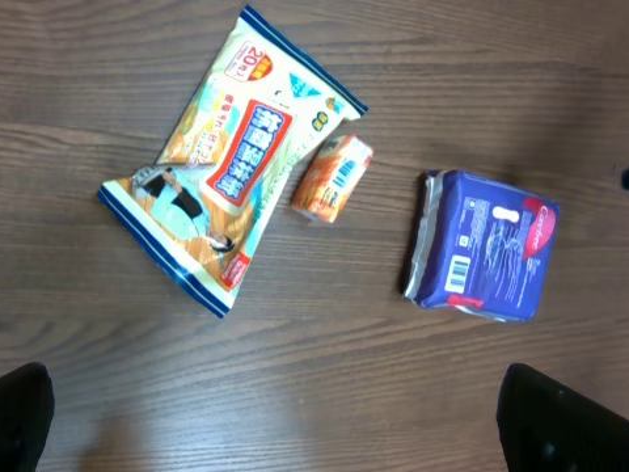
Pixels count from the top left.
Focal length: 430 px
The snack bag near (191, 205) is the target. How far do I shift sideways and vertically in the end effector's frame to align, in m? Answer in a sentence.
The gripper should go 0.059 m to the left and 0.052 m down.
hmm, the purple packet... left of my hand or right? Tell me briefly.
Right.
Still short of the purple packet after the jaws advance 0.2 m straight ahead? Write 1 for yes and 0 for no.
1
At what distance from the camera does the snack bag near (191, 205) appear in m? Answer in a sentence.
It's 0.333 m away.
